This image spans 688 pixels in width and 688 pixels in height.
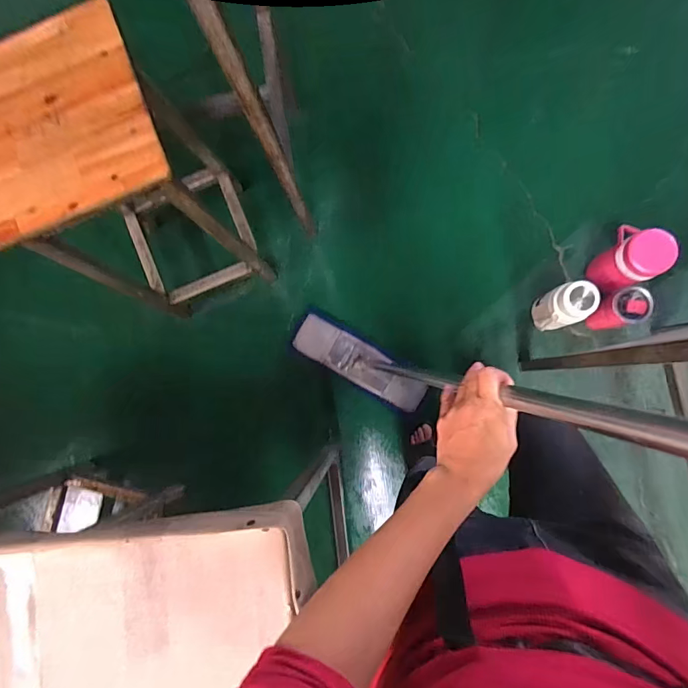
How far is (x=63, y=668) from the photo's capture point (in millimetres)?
426

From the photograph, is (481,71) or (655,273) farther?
(481,71)

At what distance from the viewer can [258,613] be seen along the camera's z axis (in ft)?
1.352

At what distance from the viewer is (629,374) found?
1143 mm

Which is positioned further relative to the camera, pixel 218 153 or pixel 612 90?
pixel 612 90

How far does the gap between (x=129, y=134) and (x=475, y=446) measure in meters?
0.649

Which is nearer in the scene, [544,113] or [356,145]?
[356,145]

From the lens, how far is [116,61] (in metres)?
0.656

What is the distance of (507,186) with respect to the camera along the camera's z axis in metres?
1.217

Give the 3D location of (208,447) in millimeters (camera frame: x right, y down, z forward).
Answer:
(-469, 368, 1469)

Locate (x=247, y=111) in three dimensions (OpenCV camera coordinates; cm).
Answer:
(-14.8, -35.9, 69.4)

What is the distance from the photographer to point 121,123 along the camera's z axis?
25.63 inches

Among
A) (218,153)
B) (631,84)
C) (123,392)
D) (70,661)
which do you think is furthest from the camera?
(631,84)

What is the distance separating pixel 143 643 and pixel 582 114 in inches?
79.25

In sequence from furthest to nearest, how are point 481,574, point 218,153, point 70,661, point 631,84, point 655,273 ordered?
point 631,84, point 218,153, point 655,273, point 70,661, point 481,574

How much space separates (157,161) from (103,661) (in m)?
0.644

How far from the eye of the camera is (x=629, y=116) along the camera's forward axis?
1.595 m

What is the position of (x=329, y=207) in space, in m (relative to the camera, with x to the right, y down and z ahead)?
(-0.040, -0.403, 1.299)

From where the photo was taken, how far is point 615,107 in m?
1.591

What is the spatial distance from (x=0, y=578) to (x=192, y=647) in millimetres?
221

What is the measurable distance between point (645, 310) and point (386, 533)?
0.990 meters

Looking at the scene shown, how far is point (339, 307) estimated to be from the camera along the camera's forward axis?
141.3 cm

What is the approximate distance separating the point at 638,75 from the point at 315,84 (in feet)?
3.889
